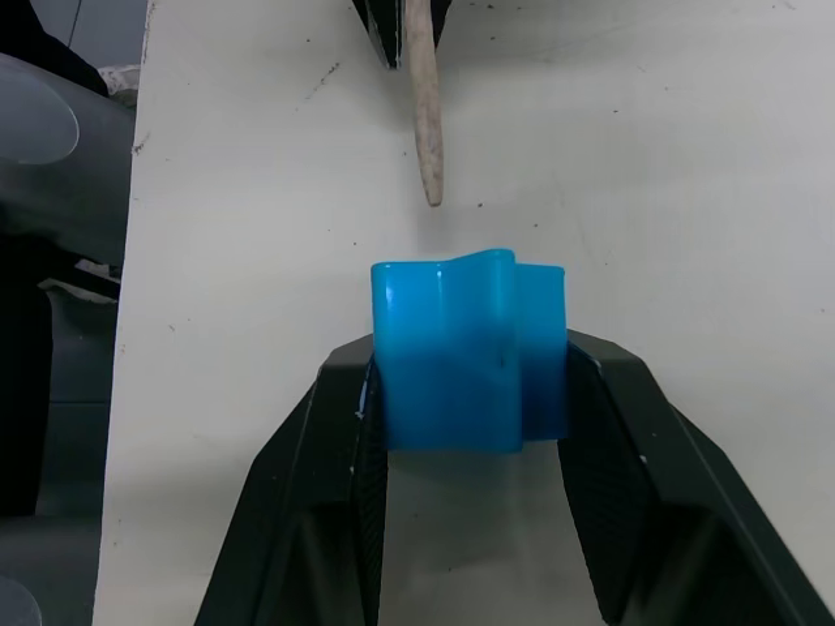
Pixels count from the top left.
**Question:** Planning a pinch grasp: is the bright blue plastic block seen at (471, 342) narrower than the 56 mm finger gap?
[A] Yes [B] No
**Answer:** [A] Yes

